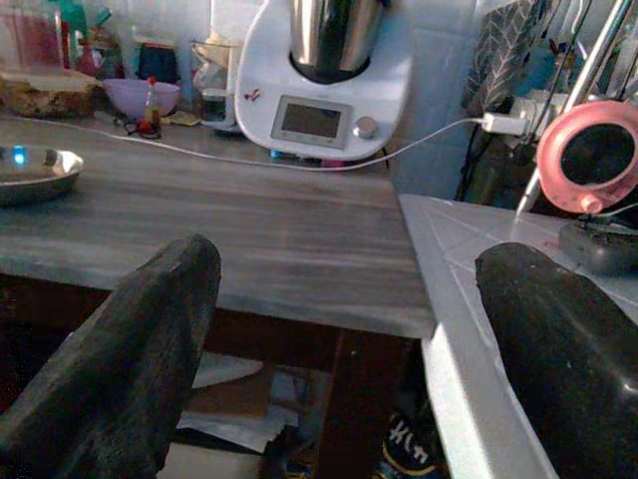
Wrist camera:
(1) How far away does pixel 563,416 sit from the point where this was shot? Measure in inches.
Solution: It's roughly 2.7 inches from the lens.
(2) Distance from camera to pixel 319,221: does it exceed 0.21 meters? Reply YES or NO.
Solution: YES
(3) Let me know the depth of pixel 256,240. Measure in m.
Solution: Roughly 0.374 meters from the viewpoint.
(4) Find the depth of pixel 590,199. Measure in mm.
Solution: It's about 539 millimeters away.
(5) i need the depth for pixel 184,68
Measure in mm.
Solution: Maybe 885 millimeters.
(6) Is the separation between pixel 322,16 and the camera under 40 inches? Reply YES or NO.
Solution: YES
